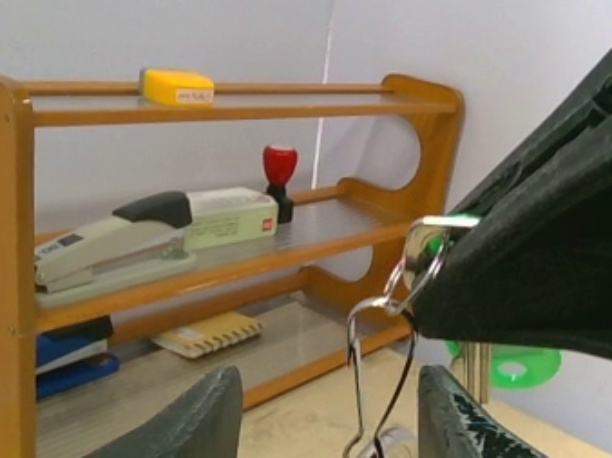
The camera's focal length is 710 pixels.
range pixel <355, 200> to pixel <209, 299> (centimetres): 21.1
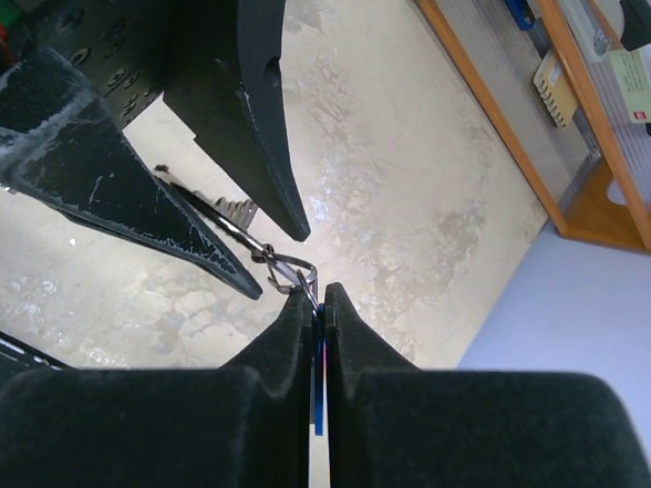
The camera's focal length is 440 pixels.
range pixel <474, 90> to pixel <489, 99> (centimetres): 3.0
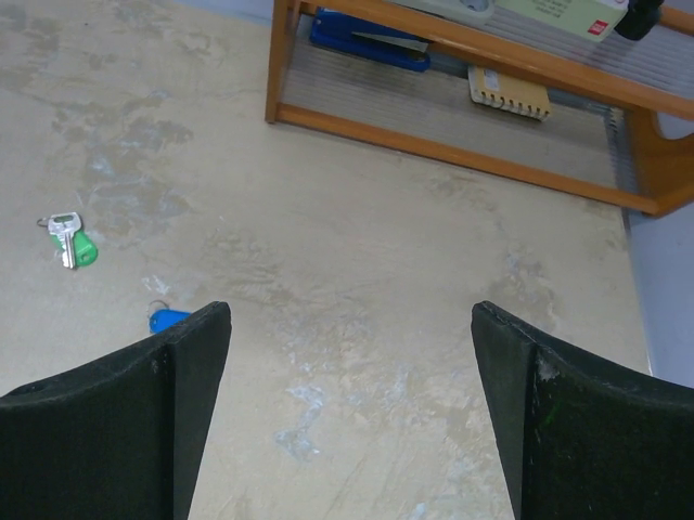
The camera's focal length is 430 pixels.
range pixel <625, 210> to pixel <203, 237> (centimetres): 49.7
